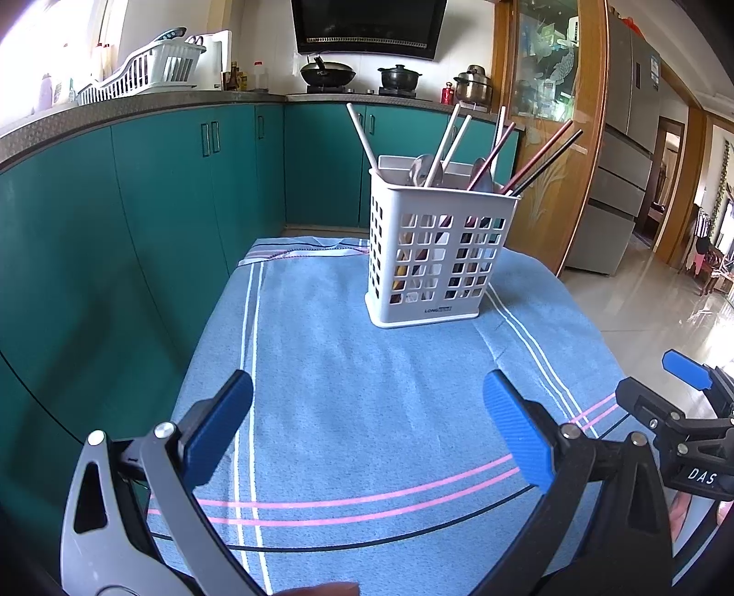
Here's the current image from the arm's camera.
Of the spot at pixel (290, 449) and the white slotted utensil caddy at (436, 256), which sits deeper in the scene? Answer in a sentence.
Looking at the spot at pixel (290, 449) and the white slotted utensil caddy at (436, 256), the one further back is the white slotted utensil caddy at (436, 256).

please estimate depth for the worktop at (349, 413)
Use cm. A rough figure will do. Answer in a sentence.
From where the picture was taken, the worktop at (349, 413) is about 22 centimetres away.

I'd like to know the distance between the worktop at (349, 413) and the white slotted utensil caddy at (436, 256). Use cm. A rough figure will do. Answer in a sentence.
From the worktop at (349, 413) to the white slotted utensil caddy at (436, 256) it is 17 centimetres.

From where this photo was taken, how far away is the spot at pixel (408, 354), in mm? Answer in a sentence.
Along the camera's viewing axis, the spot at pixel (408, 354) is 283 millimetres out.

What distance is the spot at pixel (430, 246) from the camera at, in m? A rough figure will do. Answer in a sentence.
Along the camera's viewing axis, the spot at pixel (430, 246) is 0.26 metres out.

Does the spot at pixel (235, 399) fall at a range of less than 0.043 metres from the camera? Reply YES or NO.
NO

